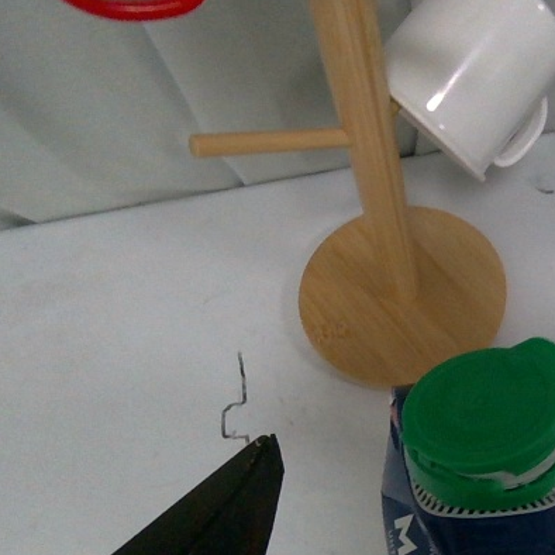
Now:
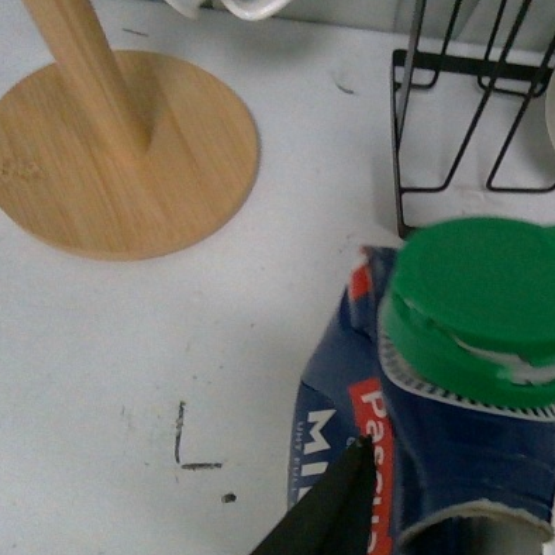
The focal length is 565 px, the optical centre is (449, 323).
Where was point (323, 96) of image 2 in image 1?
[531, 202]
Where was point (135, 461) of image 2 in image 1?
out of view
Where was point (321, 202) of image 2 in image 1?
out of view
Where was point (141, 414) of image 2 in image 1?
hidden
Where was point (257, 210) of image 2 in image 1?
[514, 315]
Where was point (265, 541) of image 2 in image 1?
on the gripper
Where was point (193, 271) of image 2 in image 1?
hidden
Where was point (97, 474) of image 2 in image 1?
out of view
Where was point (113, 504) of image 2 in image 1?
out of view
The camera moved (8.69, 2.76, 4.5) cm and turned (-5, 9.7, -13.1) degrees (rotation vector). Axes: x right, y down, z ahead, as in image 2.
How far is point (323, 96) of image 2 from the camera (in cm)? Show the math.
Match in image 1: (531, 202)
Lens distortion: small
Corrected for the turn = (531, 202) rotated by (5, -9.7, 13.1) degrees = (467, 163)
Shift in x = 467 - 323 = 144 px
Pixels from centre = 467 - 449 = 18 px
Depth = (focal length · move right - pixels from centre · move ahead) / shift = (565 · 8.69 - 18 · 4.5) / 144 = (4909.85 - 81) / 144 = 4828.85 / 144 = 33.5 cm
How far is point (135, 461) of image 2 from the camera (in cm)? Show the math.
Match in image 1: out of view, so can't triangulate
Estimated depth ≈ 23.9 cm
